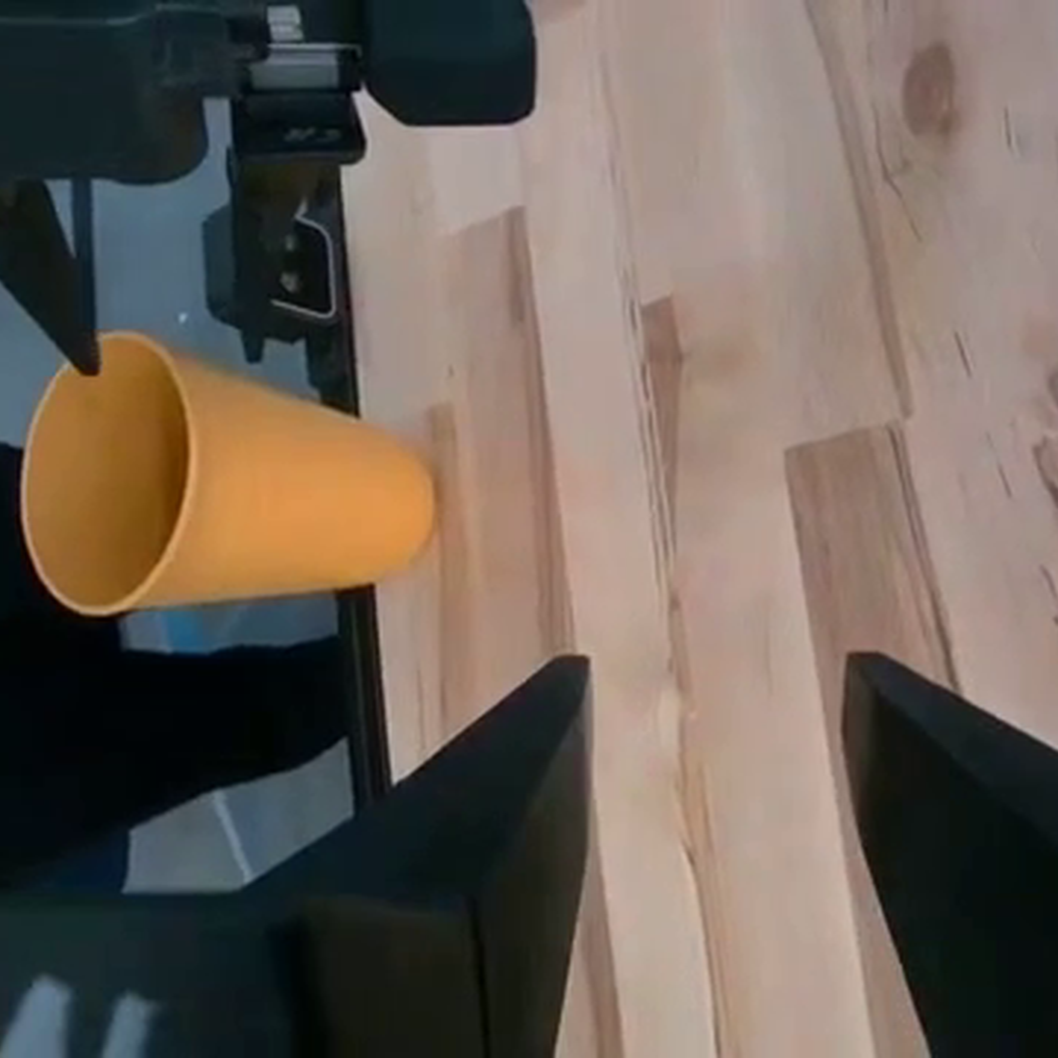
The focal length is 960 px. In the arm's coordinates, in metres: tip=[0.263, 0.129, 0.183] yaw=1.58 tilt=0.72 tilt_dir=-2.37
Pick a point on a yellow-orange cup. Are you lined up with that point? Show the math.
Yellow-orange cup: pixel (213, 495)
Going straight down, the gripper lands at: (1023, 675)
Offset right in the image ≈ -0.198 m
Offset up in the image ≈ 0.051 m
Image right, in the arm's axes = (cos(yaw), sin(yaw)) = (cos(1.58), sin(1.58)) = (-0.009, 1.000)
Image up, in the arm's axes = (-sin(yaw), cos(yaw)) = (-1.000, -0.009)
Move = offset right × image right + offset up × image up = -0.198 × (-0.009, 1.000) + 0.051 × (-1.000, -0.009) = (-0.049, -0.198) m
Goal = tip + move = (0.263, 0.129) + (-0.049, -0.198) = (0.214, -0.069) m
Length of the move = √((-0.049)² + (-0.198)²) = 0.204 m
Lined up (within 0.02 m)? 0.204 ≥ 0.02, so no
